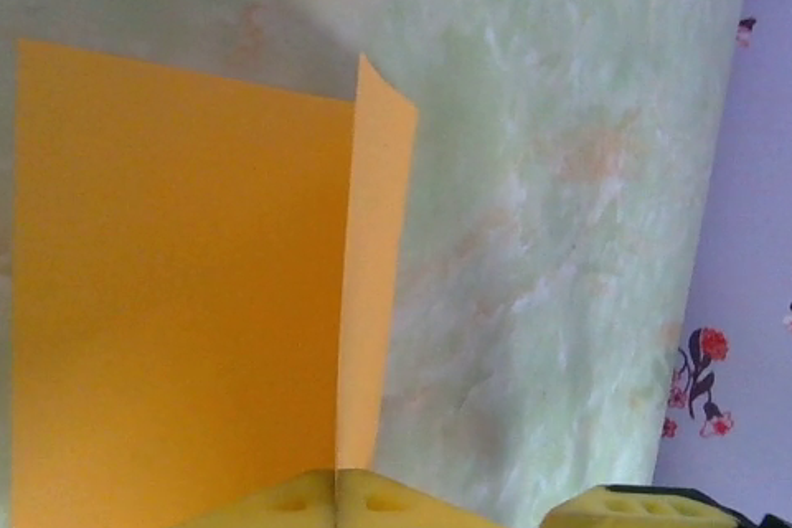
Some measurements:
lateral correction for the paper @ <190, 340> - Left
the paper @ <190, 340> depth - 12.9 cm
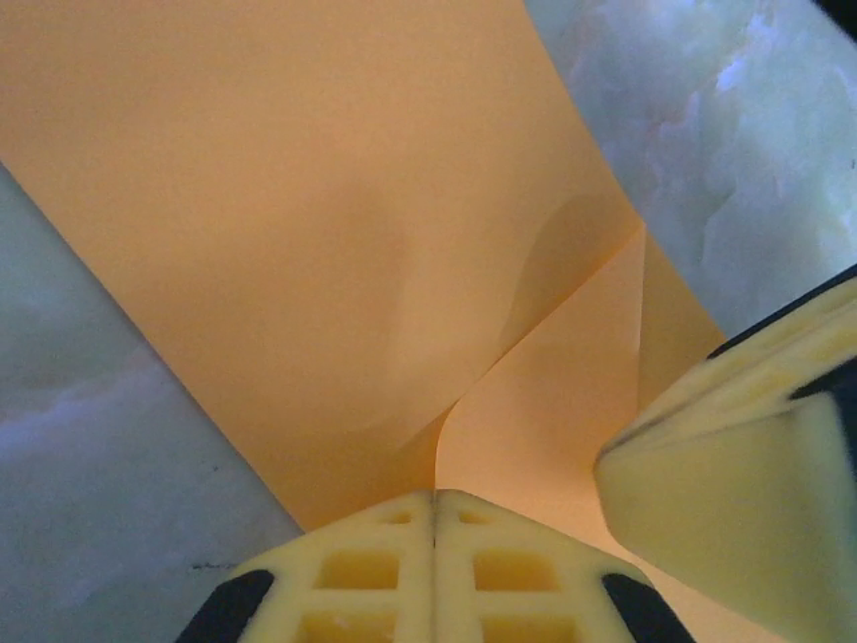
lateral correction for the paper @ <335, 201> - Left
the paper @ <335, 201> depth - 9.1 cm
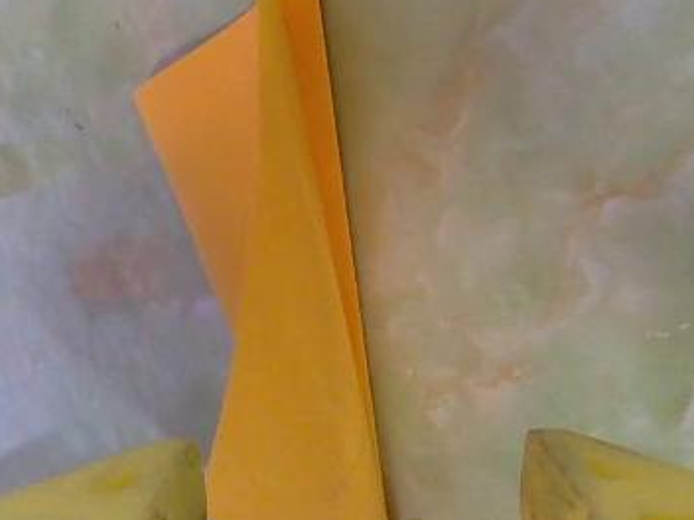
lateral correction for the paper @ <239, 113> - Left
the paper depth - 18.3 cm
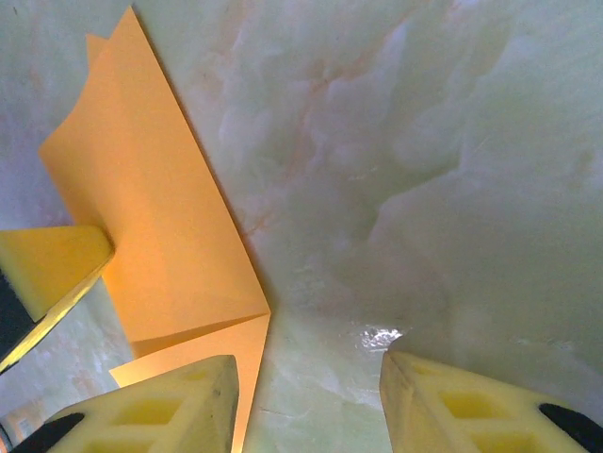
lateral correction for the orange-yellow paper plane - Left
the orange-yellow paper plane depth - 13.3 cm
